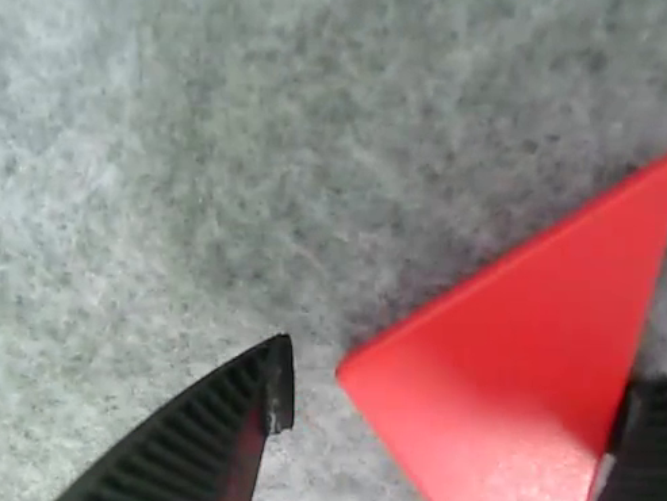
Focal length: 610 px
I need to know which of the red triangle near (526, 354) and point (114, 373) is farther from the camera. point (114, 373)
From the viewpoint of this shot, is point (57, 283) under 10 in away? yes
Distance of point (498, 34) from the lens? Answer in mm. roughly 99 mm
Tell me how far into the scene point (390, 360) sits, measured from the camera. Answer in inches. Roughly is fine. roughly 4 in
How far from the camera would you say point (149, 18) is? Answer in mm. roughly 111 mm
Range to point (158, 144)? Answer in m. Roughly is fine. roughly 0.12 m
